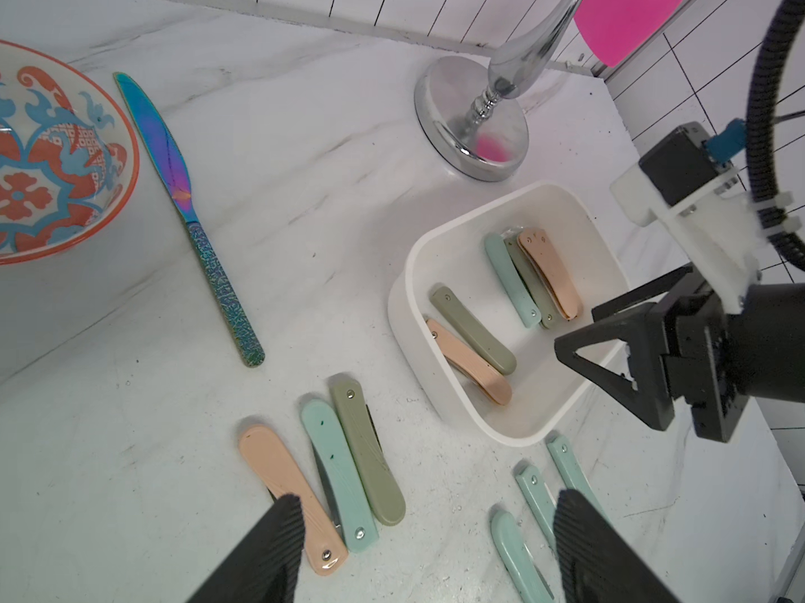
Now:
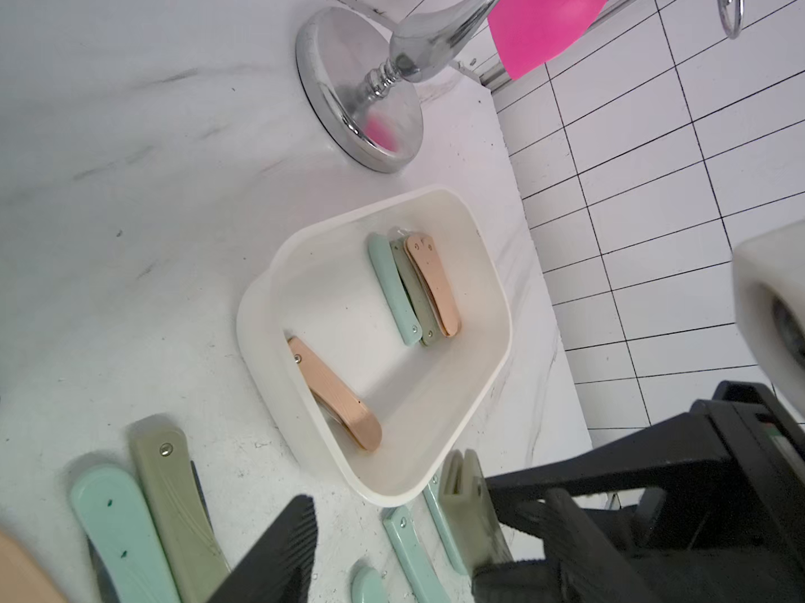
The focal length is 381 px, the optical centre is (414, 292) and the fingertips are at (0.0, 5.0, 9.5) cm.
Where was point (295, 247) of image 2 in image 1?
[420, 249]
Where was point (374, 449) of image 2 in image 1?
[506, 405]
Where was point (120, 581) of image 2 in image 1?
[331, 474]
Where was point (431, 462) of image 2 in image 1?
[553, 415]
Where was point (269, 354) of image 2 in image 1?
[411, 331]
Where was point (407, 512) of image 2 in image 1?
[536, 472]
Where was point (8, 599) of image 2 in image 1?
[278, 468]
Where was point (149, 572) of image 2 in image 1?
[346, 471]
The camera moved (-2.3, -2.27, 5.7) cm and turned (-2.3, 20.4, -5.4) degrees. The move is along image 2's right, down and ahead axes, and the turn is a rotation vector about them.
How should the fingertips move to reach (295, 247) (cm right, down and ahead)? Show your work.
In image 1: (420, 249)
Lens distortion: small
Corrected for the turn = (420, 249) rotated by (2.3, -20.4, 5.4) degrees = (284, 224)
Shift in y = 224 - 247 = -23 px
Pixels from centre = 224 - 292 = -68 px
Depth = (focal length · move down - pixels from centre · move ahead) / shift = (381 · (-2.27) - (-68) · 5.7) / (-23) = (-864.87 - (-387.6)) / (-23) = -477.27 / (-23) = 20.8 cm
Right of the camera = (x - centre x) · depth / focal length = (295 - 414) · 20.8 / 381 = -6.5 cm
Down from the camera = (y - centre y) · depth / focal length = (247 - 292) · 20.8 / 381 = -2.5 cm
From the fingertips = (right, down, depth) - fingertips = (-6.5, -2.5, 20.8) - (0.0, 5.0, 9.5) = (-6.5, -7.5, 11.3) cm
Would closing now pinch that exact spot? no
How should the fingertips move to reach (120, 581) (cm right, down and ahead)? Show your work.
In image 1: (331, 474)
Lens distortion: small
Corrected for the turn = (331, 474) rotated by (2.3, -20.4, 5.4) degrees = (153, 467)
Shift in y = 467 - 581 = -114 px
Pixels from centre = 467 - 292 = 175 px
Depth = (focal length · move down - pixels from centre · move ahead) / shift = (381 · (-2.27) - 175 · 5.7) / (-114) = (-864.87 - 997.5) / (-114) = -1862.37 / (-114) = 16.3 cm
Right of the camera ≈ -12.7 cm
Down from the camera ≈ 11.6 cm
From the fingertips = (right, down, depth) - fingertips = (-12.7, 11.6, 16.3) - (0.0, 5.0, 9.5) = (-12.7, 6.6, 6.8) cm
Would closing now pinch that exact spot? no
